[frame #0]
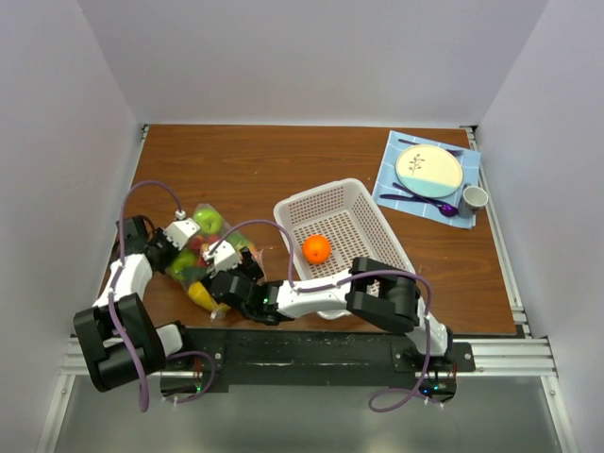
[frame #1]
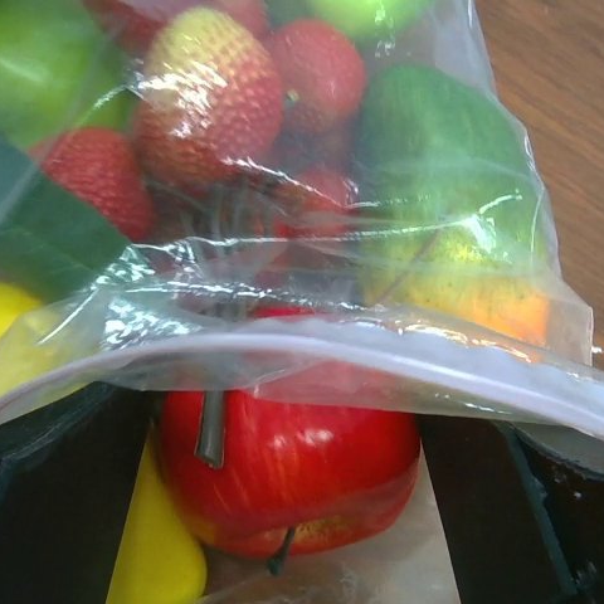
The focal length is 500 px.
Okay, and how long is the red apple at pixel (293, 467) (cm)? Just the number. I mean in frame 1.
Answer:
6.9
